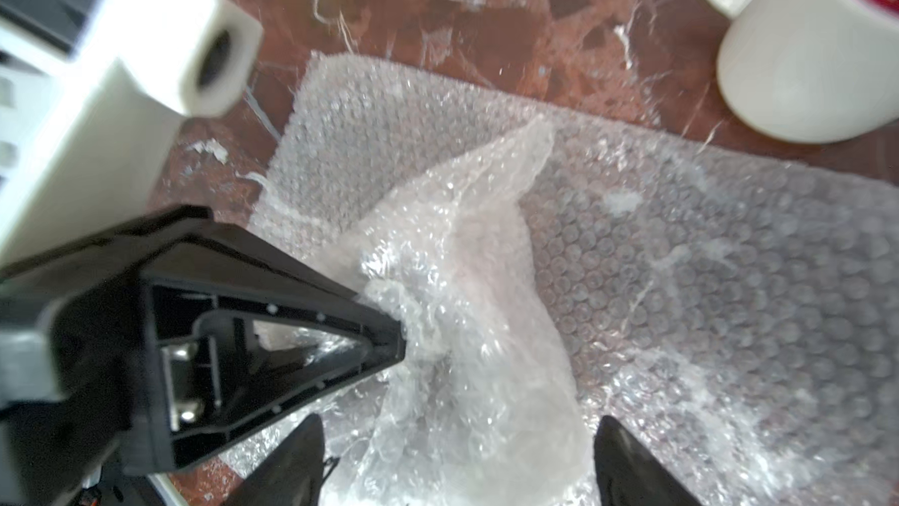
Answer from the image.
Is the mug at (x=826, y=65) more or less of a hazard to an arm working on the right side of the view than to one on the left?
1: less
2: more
2
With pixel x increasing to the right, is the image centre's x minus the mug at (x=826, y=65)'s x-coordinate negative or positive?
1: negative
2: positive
1
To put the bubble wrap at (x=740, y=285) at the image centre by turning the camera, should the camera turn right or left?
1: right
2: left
1
